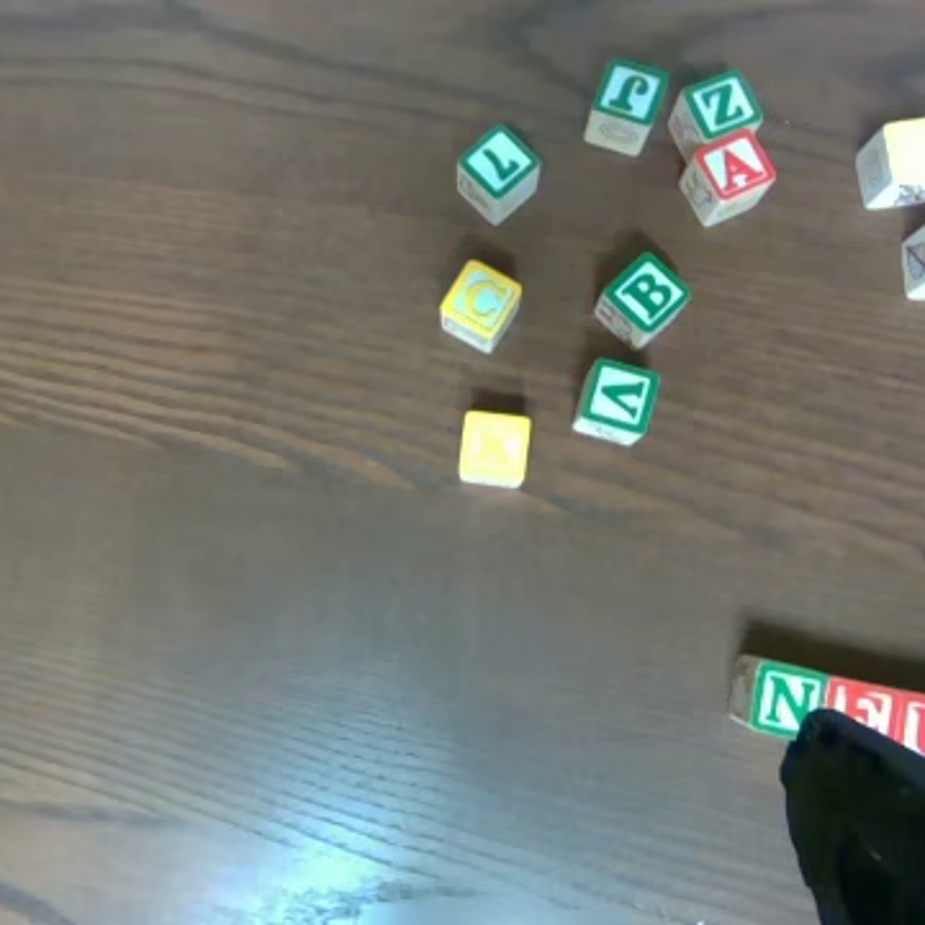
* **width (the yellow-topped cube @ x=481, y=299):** 3.3 cm.
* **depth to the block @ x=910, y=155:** 38.5 cm.
